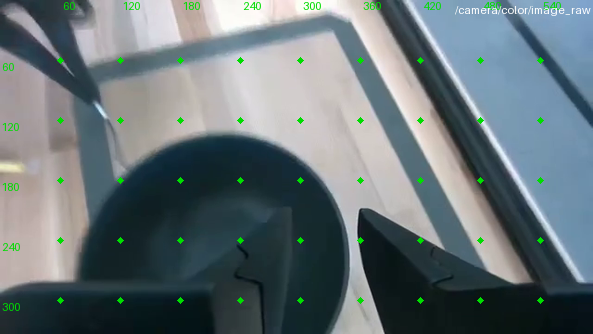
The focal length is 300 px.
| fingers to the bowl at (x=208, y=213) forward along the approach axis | 0.099 m |
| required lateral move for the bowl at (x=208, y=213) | left |
